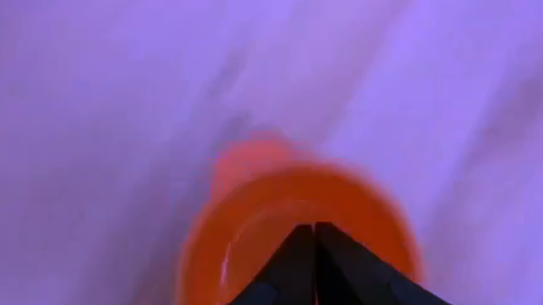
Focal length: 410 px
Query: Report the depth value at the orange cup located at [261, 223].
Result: I'd say 13.0 cm.
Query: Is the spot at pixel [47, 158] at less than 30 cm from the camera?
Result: Yes
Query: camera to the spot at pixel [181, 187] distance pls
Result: Estimated at 13.2 cm.
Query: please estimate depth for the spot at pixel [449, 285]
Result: It's about 12.8 cm away.
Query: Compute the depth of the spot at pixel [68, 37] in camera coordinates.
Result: Maybe 14.2 cm.
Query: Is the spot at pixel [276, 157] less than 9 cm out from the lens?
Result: No
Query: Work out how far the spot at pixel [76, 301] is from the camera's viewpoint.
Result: 12.2 cm.
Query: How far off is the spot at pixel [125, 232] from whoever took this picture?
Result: Looks like 12.8 cm.
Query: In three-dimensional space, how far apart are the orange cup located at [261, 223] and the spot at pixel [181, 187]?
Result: Just about 2.8 cm.
